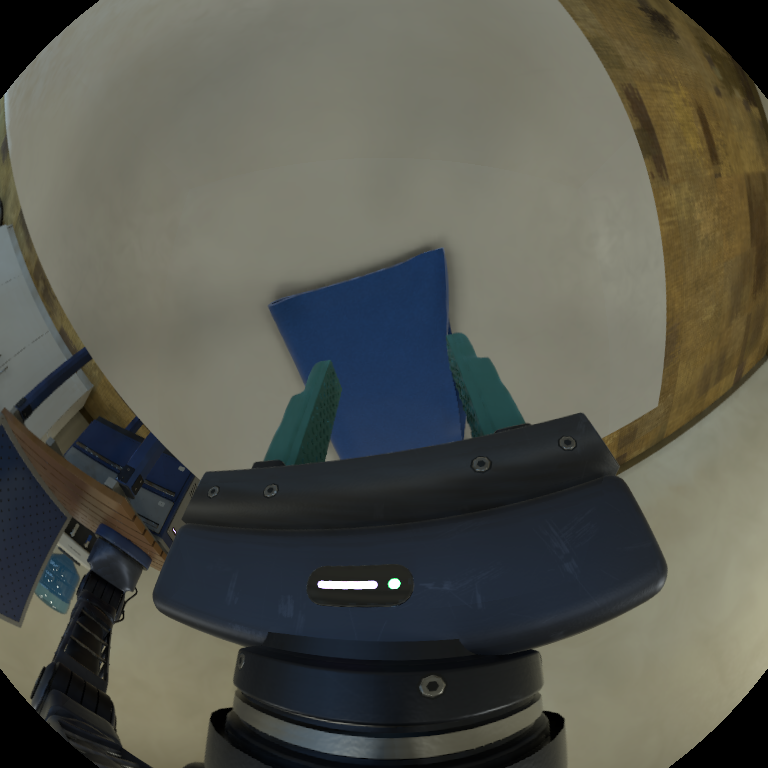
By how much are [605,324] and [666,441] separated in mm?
2244

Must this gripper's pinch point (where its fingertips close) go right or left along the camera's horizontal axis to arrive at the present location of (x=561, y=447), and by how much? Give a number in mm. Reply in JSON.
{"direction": "right", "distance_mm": 35}

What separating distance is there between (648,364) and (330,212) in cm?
42.9

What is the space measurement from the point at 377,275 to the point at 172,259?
0.713 feet

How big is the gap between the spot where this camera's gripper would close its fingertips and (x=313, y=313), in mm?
130

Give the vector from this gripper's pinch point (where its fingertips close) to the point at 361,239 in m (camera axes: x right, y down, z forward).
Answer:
(-0.023, -0.111, 0.070)

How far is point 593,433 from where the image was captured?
0.054m

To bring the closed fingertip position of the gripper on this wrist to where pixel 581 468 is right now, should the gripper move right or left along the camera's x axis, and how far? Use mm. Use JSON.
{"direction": "right", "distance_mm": 37}

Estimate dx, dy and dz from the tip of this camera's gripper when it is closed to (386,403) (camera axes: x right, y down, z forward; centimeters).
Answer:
(-0.1, 3.2, 15.1)

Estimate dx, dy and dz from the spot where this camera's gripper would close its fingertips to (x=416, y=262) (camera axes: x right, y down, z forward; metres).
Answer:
(0.023, -0.089, 0.071)

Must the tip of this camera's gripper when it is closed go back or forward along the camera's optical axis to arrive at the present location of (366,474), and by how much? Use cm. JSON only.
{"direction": "back", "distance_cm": 8.9}

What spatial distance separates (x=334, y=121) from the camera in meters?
0.163

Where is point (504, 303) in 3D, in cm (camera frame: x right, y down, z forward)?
(11.4, -7.6, 24.9)

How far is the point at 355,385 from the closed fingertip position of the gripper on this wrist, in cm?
14.4

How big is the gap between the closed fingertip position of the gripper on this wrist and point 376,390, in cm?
14.4

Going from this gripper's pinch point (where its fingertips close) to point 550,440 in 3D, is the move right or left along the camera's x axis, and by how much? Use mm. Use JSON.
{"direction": "right", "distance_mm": 34}

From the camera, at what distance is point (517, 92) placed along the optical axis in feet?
0.447

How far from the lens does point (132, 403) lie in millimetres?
329

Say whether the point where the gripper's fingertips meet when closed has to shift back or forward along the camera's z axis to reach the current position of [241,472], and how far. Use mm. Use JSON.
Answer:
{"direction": "back", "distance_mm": 80}

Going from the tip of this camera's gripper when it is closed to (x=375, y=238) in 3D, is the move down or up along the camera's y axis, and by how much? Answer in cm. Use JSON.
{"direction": "up", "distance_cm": 11.2}
